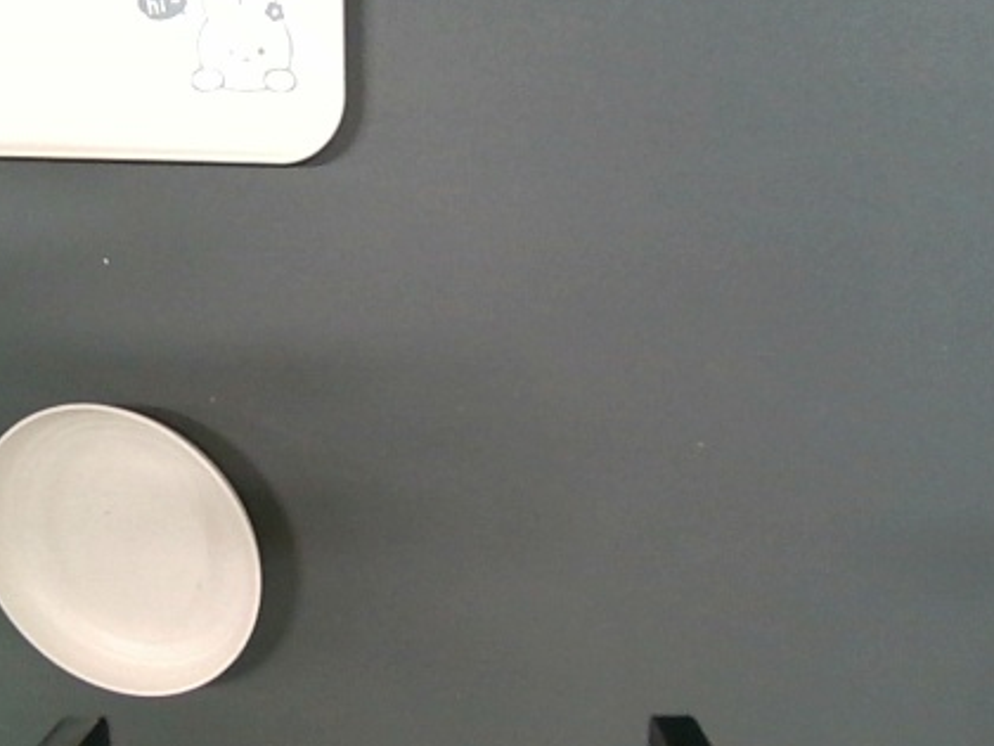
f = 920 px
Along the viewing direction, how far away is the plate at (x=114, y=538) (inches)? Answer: 23.1
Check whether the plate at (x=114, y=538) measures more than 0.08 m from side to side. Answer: Yes
